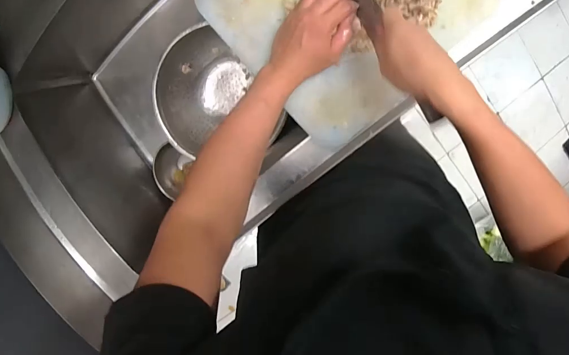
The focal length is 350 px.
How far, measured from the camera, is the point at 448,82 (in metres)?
0.321

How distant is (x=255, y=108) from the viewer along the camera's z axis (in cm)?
42.9

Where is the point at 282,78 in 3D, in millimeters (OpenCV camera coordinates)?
(-6, -127, 440)

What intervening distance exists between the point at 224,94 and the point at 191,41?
0.170 m

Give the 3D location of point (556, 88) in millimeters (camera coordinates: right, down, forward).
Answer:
(1239, -406, 1209)

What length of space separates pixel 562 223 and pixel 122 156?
99.2 centimetres

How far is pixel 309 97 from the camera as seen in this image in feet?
1.676

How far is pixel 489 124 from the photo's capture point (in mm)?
308

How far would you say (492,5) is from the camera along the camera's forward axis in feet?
1.418

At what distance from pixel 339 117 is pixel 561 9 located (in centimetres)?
144.5

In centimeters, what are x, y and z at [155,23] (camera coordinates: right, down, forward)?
(-40.3, -42.2, 89.9)

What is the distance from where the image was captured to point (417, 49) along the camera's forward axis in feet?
1.106

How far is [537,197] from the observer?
0.288 metres

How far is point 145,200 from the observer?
886mm

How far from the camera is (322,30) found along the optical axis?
0.414 meters

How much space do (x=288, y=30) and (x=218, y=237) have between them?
0.275 meters
